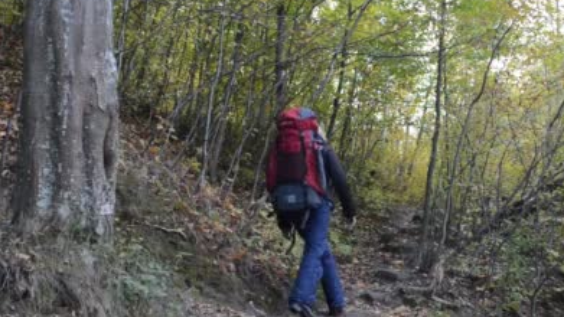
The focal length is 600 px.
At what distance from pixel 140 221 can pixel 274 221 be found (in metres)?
2.63

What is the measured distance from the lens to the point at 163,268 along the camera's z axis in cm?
531

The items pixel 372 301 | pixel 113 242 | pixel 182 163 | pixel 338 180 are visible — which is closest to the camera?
pixel 113 242

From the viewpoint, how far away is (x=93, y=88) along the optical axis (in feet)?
14.2

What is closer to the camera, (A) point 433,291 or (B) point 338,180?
(B) point 338,180

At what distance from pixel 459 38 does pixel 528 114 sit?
1.58 meters

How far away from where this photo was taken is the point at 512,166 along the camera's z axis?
9337 millimetres

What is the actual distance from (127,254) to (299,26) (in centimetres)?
433

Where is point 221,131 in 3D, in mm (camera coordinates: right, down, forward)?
(-860, -386, 8741)

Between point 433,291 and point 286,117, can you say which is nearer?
point 286,117

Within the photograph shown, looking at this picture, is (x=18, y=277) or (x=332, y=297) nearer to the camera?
(x=18, y=277)

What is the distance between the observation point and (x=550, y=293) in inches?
339

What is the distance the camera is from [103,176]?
4447 mm

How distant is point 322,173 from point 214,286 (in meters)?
1.51

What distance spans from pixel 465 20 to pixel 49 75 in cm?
660

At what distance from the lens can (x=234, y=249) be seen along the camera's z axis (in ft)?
21.6

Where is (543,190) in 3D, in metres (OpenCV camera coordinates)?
(3.41, 0.43, 7.64)

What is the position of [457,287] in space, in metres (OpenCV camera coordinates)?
(2.49, 1.82, 8.41)

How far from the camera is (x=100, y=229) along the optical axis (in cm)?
438

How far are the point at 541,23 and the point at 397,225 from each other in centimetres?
607

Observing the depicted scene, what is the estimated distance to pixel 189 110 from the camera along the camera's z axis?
11.6m

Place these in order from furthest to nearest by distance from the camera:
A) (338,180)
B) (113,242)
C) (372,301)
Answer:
(372,301) > (338,180) > (113,242)

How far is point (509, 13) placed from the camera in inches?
311
